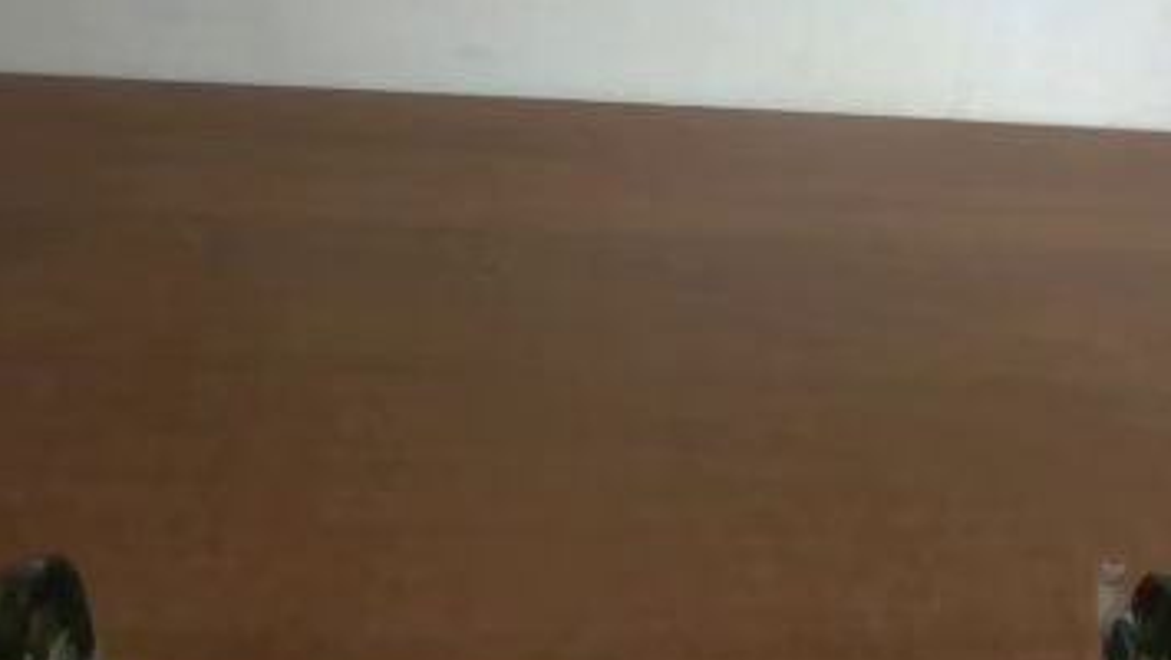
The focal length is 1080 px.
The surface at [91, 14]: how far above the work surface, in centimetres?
3.6
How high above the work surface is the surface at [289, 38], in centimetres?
2.8
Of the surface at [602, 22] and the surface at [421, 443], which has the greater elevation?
surface at [602, 22]
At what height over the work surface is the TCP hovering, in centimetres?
17.0
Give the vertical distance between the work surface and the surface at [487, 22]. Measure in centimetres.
4.4
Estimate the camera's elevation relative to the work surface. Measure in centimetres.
24.8
